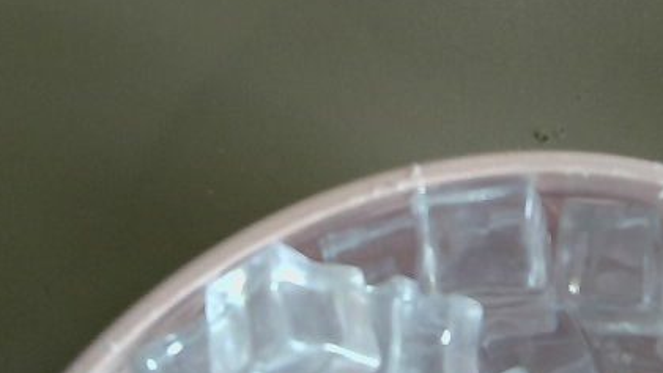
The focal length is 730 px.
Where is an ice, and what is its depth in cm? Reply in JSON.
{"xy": [292, 336], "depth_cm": 13.5}
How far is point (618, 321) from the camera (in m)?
0.151
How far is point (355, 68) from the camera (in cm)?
21.4
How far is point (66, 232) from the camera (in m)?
0.202
